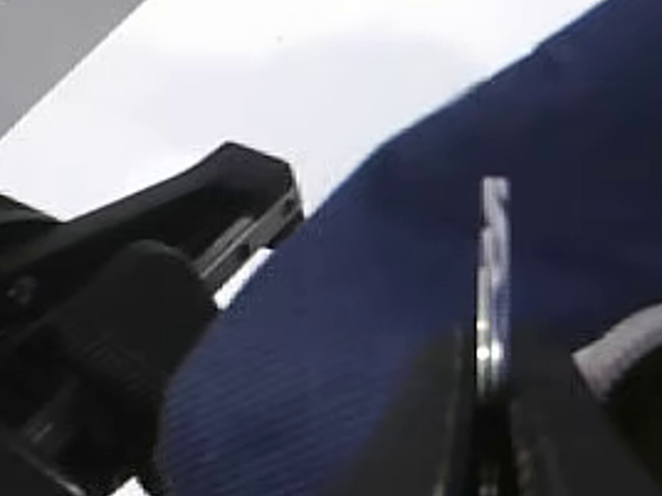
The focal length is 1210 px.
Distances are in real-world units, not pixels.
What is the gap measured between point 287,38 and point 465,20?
0.12m

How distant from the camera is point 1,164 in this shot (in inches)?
30.07

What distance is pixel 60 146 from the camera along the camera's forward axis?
0.74 meters

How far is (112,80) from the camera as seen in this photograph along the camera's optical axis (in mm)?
763

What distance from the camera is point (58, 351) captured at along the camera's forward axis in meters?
0.22

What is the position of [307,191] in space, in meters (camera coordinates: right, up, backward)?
(-0.011, 0.028, -0.601)

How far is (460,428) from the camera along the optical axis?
0.10m

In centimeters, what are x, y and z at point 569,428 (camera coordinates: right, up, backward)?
(1.9, -1.4, -9.5)

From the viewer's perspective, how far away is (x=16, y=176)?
0.74 m

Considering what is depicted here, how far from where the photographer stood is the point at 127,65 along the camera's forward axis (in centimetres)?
76.5

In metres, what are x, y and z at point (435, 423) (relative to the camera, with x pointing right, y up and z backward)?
(0.008, -0.014, -0.098)

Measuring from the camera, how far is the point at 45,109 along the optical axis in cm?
77.9

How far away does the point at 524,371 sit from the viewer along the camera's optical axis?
0.346 feet
